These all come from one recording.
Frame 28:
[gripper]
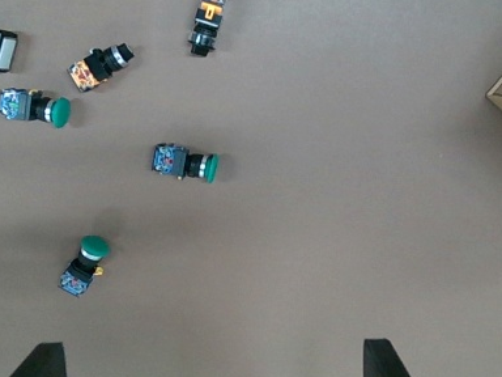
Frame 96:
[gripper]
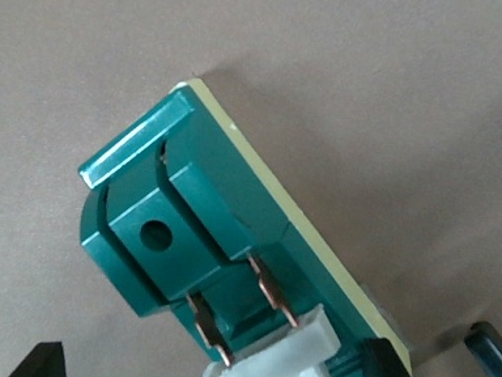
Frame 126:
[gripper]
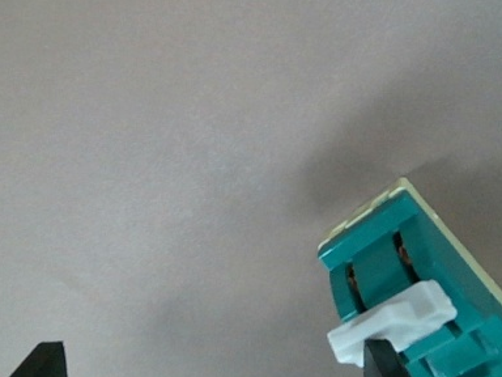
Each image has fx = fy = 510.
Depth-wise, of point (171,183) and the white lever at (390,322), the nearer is the white lever at (390,322).
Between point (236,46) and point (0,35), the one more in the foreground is point (236,46).
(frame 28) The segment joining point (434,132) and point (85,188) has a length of 0.458m.
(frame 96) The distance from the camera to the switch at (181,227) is 0.129m.
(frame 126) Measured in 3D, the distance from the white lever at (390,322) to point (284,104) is 0.099m.
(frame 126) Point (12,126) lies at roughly 0.265m from the camera.
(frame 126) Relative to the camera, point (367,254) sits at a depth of 0.193m.
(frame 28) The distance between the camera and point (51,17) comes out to 0.609m.
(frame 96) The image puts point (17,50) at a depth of 0.174m.
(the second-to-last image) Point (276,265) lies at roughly 0.143m from the camera.
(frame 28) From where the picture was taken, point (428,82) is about 0.628m away.
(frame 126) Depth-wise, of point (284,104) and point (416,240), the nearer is point (416,240).
